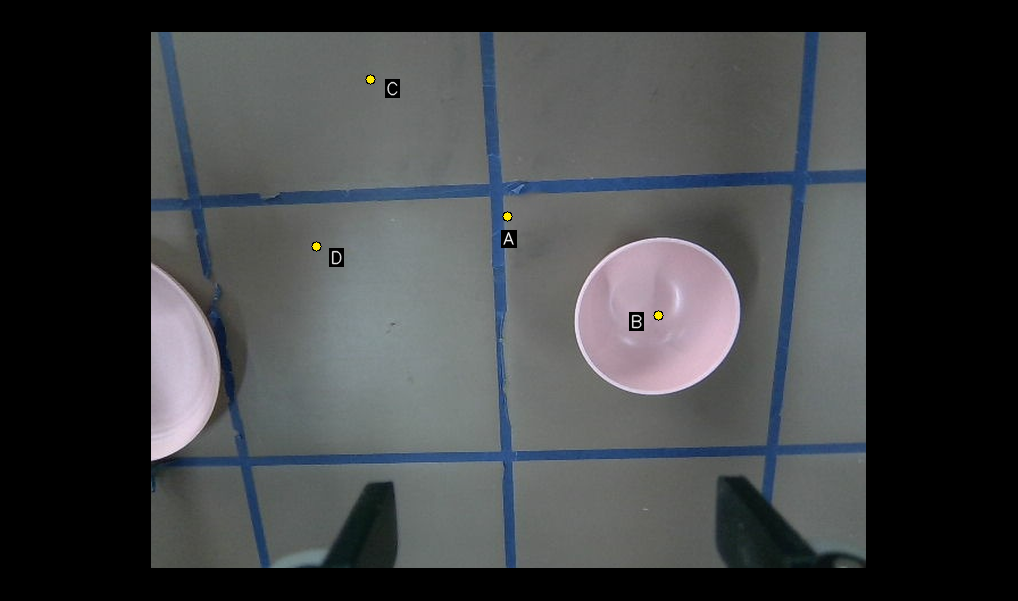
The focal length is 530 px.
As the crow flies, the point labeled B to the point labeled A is 149 mm.
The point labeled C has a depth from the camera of 402 mm.
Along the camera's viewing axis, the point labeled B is 437 mm out.
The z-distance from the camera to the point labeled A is 426 mm.
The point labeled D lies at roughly 437 mm from the camera.
